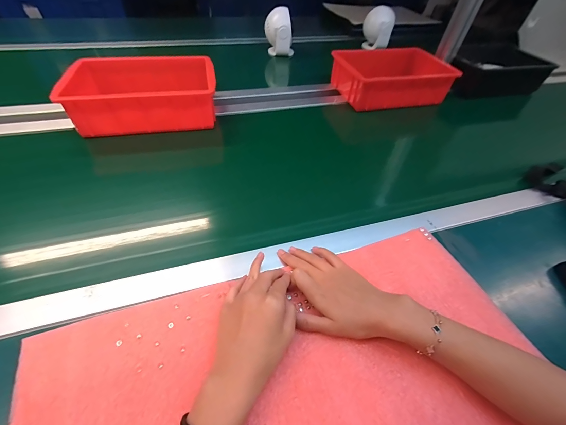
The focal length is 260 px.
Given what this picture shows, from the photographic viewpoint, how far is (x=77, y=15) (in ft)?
6.343

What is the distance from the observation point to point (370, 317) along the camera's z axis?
0.277 meters

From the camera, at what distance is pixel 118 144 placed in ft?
1.890

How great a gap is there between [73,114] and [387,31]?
1086 mm

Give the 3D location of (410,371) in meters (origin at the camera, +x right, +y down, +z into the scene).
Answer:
(0.137, 0.171, 0.279)

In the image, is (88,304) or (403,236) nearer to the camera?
(88,304)

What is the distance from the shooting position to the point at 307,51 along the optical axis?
1.196m

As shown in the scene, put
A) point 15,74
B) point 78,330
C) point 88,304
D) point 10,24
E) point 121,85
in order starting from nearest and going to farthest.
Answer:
point 78,330
point 88,304
point 121,85
point 15,74
point 10,24

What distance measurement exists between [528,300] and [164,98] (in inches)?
27.10

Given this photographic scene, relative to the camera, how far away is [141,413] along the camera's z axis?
244mm

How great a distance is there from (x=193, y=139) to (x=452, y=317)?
0.609 m

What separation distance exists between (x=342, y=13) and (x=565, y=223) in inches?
52.81

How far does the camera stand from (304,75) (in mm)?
1255

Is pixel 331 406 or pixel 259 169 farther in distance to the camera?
pixel 259 169

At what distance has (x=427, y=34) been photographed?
95.3 cm

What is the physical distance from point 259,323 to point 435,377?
199 millimetres

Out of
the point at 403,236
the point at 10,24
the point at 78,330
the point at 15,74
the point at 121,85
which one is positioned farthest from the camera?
the point at 10,24

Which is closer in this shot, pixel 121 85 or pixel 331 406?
pixel 331 406

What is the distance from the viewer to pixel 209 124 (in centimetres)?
58.4

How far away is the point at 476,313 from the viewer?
32.2 centimetres

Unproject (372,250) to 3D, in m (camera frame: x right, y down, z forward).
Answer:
(0.130, 0.055, 0.376)

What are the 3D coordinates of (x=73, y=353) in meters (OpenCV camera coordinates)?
(-0.217, 0.146, 0.268)

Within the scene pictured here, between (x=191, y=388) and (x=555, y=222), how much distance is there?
59.1 centimetres
